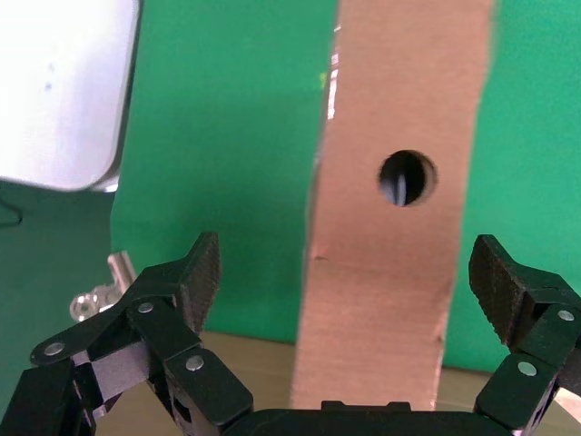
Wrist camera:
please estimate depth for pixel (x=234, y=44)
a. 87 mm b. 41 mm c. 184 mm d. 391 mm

d.

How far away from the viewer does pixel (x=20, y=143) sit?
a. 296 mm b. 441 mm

b.

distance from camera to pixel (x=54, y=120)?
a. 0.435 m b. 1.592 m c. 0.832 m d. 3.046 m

a.

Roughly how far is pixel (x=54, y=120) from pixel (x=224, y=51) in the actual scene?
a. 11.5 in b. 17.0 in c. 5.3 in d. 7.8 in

d.

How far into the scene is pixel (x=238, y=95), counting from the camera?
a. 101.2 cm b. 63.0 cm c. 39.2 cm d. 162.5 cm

c.

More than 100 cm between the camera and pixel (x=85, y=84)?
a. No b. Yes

a.

